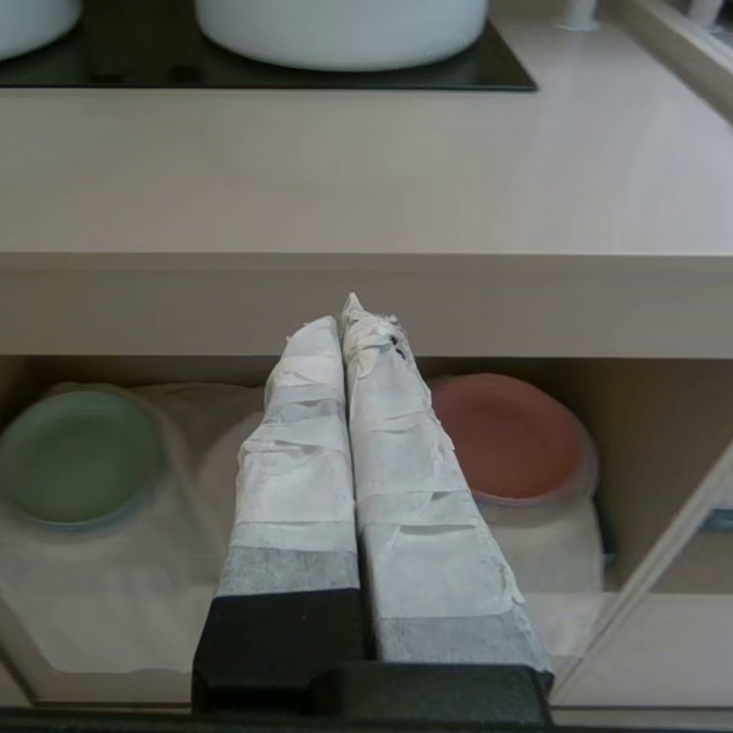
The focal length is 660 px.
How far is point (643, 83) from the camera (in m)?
0.630
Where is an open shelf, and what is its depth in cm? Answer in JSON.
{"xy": [662, 447], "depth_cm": 69.6}
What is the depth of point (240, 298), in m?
0.456
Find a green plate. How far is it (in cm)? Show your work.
Pixel: (76, 455)
Edges: (23, 513), (135, 401)
Apparent size = √((135 - 23)² + (513 - 401)²) = 158 px
Real size ≈ 19.3 cm
Distance = focal length · real size / apparent size = 660 · 19.3 / 158 = 80.6 cm
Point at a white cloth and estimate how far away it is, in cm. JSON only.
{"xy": [91, 590], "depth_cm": 76.5}
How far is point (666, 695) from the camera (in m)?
0.984
